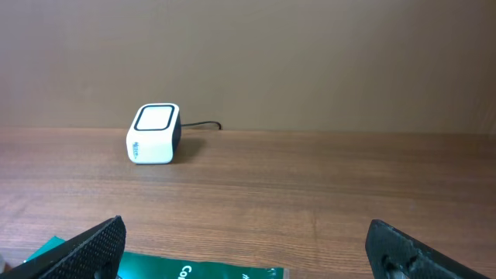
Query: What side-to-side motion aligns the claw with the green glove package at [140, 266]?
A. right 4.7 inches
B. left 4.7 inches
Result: B
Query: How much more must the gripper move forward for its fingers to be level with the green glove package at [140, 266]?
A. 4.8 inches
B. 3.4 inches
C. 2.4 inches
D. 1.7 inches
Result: A
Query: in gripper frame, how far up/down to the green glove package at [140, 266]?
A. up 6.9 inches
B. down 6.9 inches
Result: B
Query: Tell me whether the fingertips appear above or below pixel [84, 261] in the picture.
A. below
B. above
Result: B
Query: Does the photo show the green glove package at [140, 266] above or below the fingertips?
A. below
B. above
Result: A
